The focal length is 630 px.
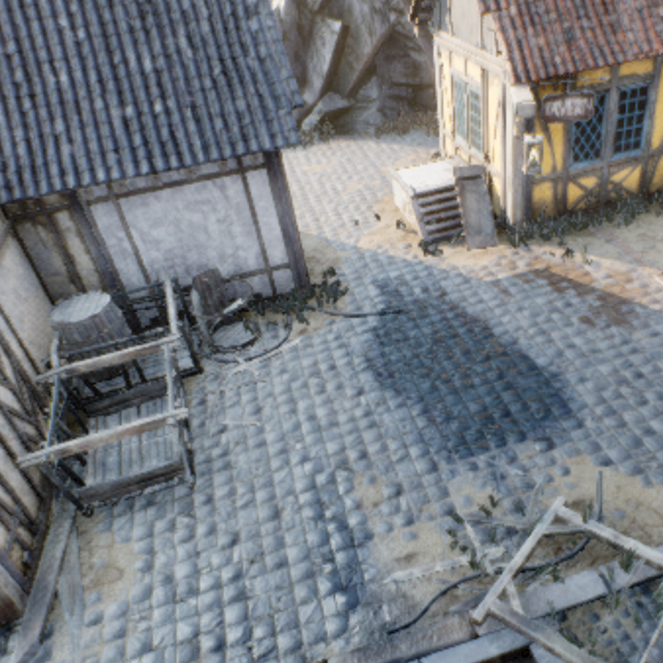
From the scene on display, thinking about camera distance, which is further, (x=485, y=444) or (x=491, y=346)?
(x=491, y=346)

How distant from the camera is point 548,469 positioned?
728 centimetres

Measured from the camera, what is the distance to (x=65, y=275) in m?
10.7

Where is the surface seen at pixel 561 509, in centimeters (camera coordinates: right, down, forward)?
(255, 196, 656)

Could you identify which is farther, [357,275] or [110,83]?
[357,275]

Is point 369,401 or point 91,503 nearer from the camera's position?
point 91,503

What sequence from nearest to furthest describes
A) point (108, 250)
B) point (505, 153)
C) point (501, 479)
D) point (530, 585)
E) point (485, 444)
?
point (530, 585)
point (501, 479)
point (485, 444)
point (108, 250)
point (505, 153)

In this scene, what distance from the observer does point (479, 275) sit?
36.8 feet

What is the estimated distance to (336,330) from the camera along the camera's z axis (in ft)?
34.6

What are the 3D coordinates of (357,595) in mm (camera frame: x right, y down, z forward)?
(299, 2777, 6407)

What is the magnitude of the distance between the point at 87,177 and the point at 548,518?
7461 mm

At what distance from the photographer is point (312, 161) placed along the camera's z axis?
17445 mm

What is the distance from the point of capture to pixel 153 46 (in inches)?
372

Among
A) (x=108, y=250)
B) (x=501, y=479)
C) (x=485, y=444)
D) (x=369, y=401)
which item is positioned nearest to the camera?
(x=501, y=479)

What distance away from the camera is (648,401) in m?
7.89

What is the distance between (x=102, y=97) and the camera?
9.29 m

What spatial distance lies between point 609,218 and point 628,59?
9.38 feet

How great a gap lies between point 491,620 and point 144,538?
165 inches

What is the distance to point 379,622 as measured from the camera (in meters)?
6.10

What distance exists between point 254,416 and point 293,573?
2792 millimetres

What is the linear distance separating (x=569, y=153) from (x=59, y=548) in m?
10.4

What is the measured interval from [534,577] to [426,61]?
15.5 m

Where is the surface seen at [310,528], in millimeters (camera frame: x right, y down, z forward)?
(-209, 2319, 7245)
